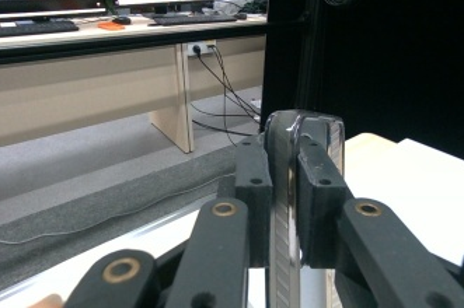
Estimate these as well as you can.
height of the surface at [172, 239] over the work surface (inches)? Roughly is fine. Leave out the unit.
0

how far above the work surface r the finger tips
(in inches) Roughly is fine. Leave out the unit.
11

